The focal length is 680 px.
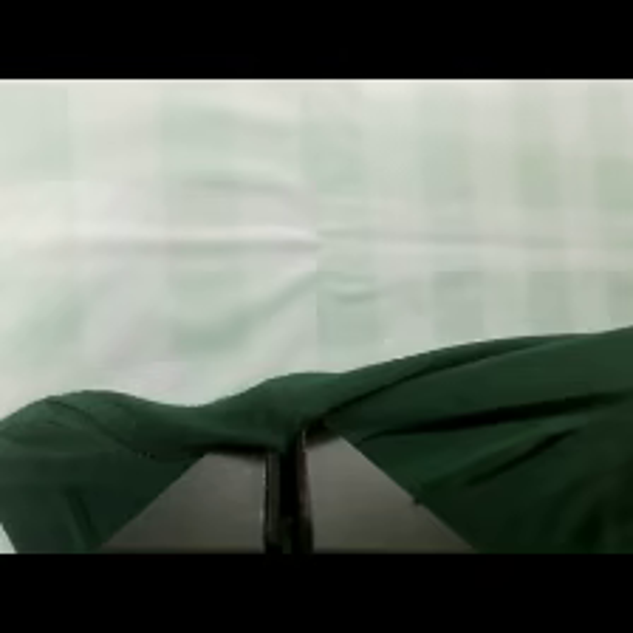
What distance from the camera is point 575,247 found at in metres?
0.438

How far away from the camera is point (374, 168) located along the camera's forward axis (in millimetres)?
371

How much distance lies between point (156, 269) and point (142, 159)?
0.051 meters

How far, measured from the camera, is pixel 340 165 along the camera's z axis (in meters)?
0.360

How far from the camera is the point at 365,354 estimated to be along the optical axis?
35.5cm

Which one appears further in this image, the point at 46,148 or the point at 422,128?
the point at 422,128

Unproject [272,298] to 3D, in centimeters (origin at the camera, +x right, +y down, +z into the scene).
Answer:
(-1.1, -1.4, 33.2)

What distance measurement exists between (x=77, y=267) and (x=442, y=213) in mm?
207

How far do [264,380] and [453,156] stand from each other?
0.593 feet

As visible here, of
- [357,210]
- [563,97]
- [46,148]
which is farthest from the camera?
[563,97]

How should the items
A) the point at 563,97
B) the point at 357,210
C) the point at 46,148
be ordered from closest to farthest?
the point at 46,148, the point at 357,210, the point at 563,97

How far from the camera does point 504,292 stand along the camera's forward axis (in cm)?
40.5

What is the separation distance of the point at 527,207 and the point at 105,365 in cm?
27.5

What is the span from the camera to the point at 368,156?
14.55 inches

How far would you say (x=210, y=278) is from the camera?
0.318 m

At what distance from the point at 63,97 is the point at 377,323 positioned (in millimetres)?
186

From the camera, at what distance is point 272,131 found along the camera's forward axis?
13.52 inches

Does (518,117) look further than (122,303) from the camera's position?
Yes

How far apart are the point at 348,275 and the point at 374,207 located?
0.139 ft

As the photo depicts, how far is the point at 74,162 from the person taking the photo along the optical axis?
29.6 cm

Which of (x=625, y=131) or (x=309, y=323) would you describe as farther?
(x=625, y=131)

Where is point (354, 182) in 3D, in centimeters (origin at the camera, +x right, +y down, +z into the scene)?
(3.2, -7.8, 36.3)

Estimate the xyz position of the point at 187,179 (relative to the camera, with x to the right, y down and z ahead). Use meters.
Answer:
(-0.050, -0.070, 0.319)
